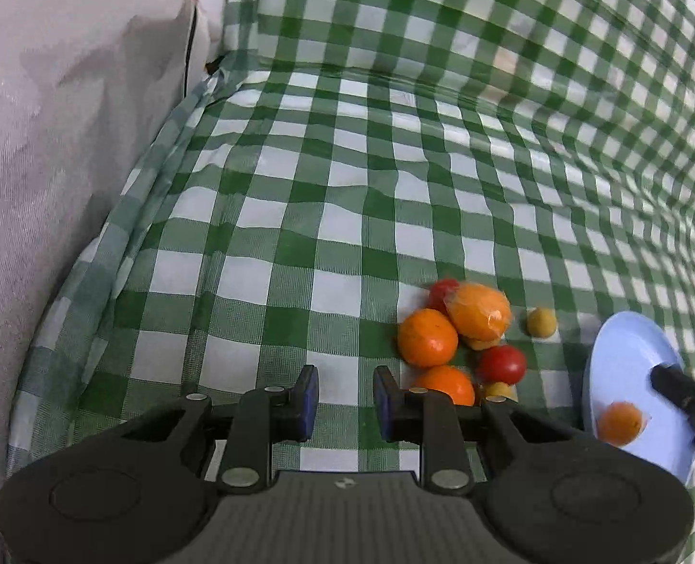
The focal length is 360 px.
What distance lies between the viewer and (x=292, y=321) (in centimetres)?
22.6

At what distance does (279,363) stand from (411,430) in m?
0.129

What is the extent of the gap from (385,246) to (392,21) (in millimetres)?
302

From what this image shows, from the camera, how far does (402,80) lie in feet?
1.339

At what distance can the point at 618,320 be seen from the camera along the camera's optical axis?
0.875 feet

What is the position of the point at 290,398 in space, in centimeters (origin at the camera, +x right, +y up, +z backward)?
(-1.8, -3.6, -10.6)

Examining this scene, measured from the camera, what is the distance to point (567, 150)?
445mm

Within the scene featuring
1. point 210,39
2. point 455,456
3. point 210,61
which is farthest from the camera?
point 210,61

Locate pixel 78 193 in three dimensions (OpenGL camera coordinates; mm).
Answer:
(-162, 54, -165)

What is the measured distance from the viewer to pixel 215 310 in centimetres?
21.6

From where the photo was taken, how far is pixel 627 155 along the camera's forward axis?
45.6 cm

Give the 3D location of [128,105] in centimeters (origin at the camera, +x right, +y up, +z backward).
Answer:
(-16.2, 13.2, -20.5)

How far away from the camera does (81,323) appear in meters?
0.163

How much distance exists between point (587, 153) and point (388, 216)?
426 millimetres

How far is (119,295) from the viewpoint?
204mm

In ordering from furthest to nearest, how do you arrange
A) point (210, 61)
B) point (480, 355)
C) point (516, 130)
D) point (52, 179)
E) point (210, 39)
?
point (516, 130) > point (210, 61) > point (210, 39) > point (480, 355) > point (52, 179)

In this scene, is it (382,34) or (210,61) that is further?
(382,34)

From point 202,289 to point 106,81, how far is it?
6.42 inches

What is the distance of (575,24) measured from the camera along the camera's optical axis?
0.315 meters

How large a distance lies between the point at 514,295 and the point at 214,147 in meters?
0.298

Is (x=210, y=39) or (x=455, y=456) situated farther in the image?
(x=210, y=39)

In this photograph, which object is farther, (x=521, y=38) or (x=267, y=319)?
(x=521, y=38)

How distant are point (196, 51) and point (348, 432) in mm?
369
